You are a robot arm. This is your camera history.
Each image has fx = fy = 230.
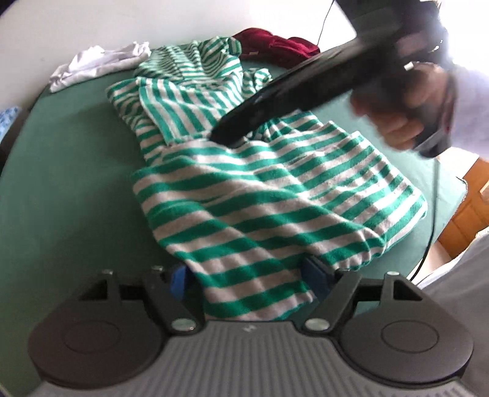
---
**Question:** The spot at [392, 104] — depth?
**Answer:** Roughly 14.3 centimetres from the viewpoint.

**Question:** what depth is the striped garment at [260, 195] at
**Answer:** Maybe 17.3 centimetres.

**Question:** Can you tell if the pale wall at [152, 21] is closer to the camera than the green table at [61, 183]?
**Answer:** no

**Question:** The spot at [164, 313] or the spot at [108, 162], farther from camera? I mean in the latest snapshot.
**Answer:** Looks like the spot at [108, 162].

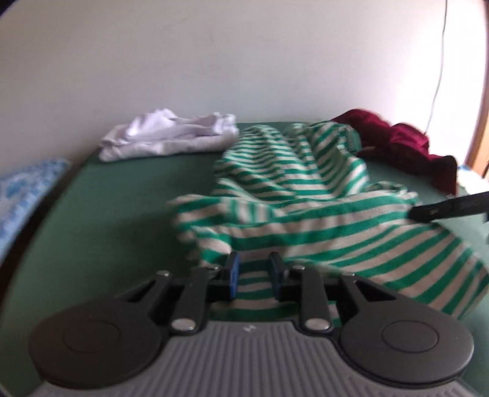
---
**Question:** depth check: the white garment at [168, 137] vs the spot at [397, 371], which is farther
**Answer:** Farther: the white garment at [168, 137]

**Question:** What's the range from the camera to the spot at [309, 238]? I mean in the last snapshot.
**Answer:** Approximately 16.0 centimetres.

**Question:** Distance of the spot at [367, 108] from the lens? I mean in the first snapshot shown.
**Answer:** 15.5 centimetres from the camera.

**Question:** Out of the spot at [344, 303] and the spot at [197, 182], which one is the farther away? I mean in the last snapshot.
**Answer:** The more distant is the spot at [197, 182].

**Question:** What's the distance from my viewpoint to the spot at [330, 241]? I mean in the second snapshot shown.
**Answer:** Roughly 15.9 centimetres.

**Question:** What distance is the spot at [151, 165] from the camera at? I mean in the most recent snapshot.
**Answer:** Roughly 36.0 centimetres.

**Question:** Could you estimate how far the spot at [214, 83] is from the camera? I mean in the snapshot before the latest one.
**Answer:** About 35.0 centimetres from the camera.

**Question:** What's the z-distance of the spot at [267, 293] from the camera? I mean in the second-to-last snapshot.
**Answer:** Its depth is about 14.1 centimetres.

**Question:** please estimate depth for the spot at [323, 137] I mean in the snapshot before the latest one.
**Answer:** Its depth is about 27.5 centimetres.

